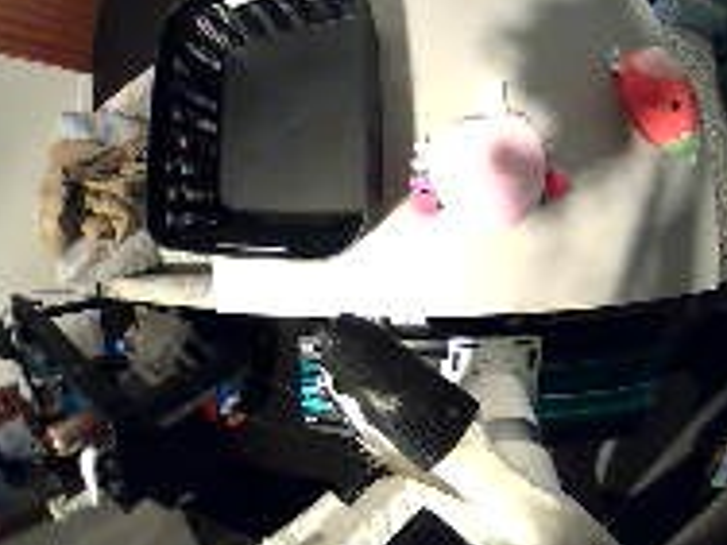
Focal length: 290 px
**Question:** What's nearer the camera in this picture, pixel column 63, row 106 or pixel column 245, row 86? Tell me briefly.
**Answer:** Pixel column 245, row 86 is in front.

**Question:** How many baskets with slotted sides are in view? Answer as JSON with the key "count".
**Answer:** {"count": 1}

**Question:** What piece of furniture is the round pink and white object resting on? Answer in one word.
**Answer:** Table

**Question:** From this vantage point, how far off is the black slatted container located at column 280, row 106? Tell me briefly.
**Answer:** 38.1 centimeters or so.

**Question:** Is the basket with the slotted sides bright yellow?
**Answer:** No, it's black.

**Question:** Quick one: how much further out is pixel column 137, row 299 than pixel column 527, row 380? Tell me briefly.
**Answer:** Approximately 38.1 centimeters.

